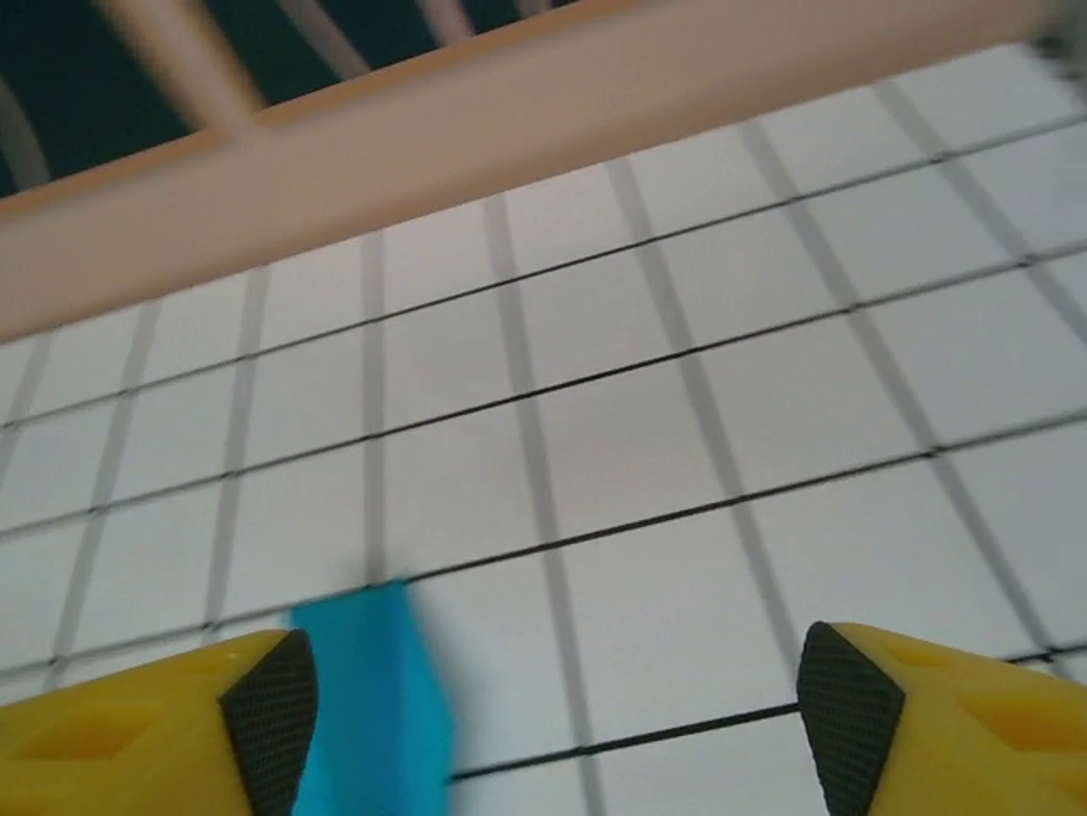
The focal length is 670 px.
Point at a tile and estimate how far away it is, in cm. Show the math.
Position in the image: (991, 361)
Opposite edges: (906, 376), (1072, 334)
Span in the image = √((1072 − 906)² + (376 − 334)²) = 171 px
Physical span ≈ 8.8 cm
Distance from the camera = focal length × physical span / span in the image = 670 × 8.8 / 171 = 34.5 cm
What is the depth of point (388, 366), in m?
0.454
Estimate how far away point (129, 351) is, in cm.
52.9
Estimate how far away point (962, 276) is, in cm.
38.9
